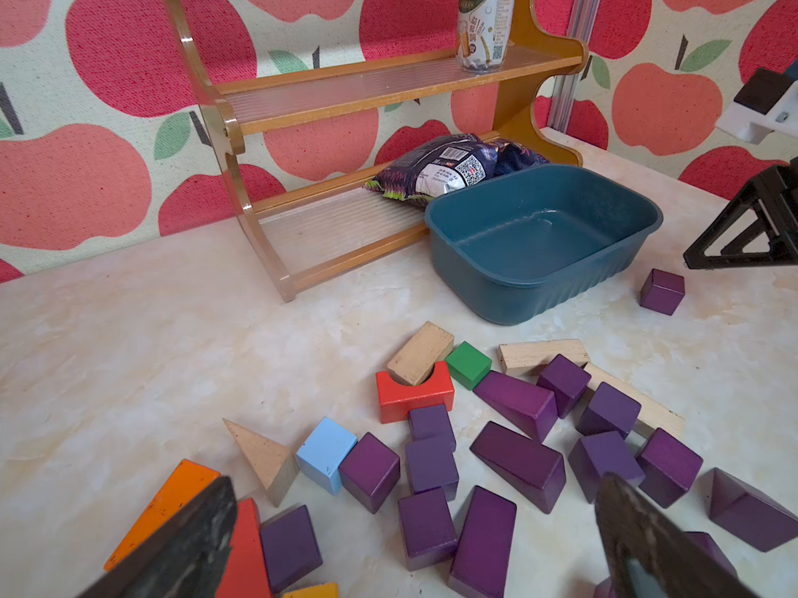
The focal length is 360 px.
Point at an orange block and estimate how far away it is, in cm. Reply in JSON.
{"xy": [401, 398], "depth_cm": 26.6}
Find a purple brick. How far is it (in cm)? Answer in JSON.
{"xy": [479, 568], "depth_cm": 19.7}
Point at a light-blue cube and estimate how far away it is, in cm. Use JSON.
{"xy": [327, 446], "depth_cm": 23.7}
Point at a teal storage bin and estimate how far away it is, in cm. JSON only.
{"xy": [532, 234], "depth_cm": 45.4}
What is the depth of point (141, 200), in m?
0.47
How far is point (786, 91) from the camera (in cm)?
25.1
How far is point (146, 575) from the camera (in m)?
0.07
